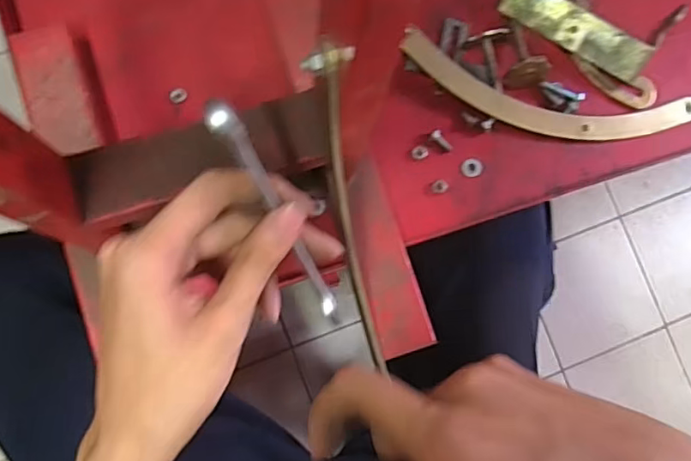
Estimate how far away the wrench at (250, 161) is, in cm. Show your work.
Opposite edges: (209, 103), (337, 308)
True span across the line of sight ≈ 10.7 cm
Span in pixels = sqrt((337 - 209)^2 + (308 - 103)^2) = 242 px
Focal length ≈ 560 px
Distance from the camera = focal length * true span / span in pixels = 560 * 10.7 / 242 = 24.8 cm
